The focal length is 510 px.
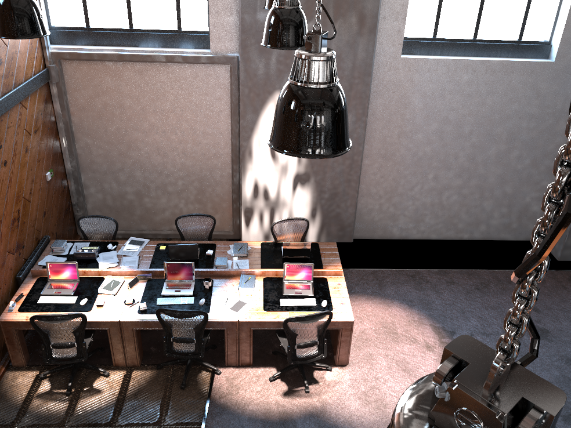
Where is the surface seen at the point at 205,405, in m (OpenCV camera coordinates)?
(-0.90, 2.17, 5.82)

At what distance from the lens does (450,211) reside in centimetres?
894

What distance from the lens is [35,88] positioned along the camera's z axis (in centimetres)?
695

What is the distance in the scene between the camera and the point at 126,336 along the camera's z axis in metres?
6.07

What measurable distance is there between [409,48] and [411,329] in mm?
4128

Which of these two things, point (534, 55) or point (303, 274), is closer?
point (303, 274)

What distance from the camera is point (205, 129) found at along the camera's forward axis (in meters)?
8.03

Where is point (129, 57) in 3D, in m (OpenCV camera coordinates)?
(-2.24, -2.25, 7.40)

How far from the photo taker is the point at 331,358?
6.55m

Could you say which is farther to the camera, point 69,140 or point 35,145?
point 69,140

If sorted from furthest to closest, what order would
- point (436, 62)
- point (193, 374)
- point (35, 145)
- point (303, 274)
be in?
point (436, 62) > point (35, 145) > point (303, 274) > point (193, 374)

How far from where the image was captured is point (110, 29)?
24.6 ft

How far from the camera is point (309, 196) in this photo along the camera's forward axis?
27.3ft

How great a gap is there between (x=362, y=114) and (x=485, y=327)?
11.5 ft

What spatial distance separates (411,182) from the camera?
8.64 metres

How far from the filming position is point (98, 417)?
18.6 ft

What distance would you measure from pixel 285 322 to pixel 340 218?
322 cm

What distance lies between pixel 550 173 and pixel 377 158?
2988 millimetres

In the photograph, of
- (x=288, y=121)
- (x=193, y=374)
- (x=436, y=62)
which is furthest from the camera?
(x=436, y=62)

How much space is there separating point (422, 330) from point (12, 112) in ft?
19.8

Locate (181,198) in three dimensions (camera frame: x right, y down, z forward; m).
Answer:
(-1.73, -0.27, 8.60)

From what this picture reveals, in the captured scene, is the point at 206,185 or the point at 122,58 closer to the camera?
the point at 122,58

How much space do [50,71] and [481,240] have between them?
7.56 meters
